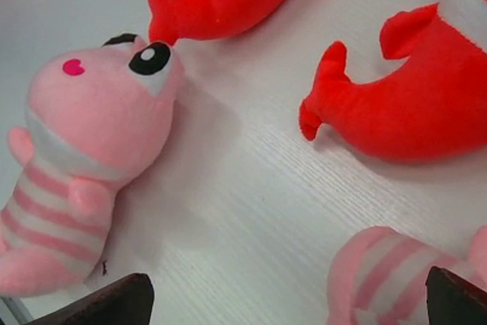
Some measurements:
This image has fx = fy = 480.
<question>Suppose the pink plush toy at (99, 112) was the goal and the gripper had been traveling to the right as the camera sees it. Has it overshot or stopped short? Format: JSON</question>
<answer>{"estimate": "overshot"}</answer>
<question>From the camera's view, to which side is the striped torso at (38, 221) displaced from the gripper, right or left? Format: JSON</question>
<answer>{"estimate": "left"}</answer>
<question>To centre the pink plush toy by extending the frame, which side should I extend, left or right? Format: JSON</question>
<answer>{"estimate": "left"}</answer>
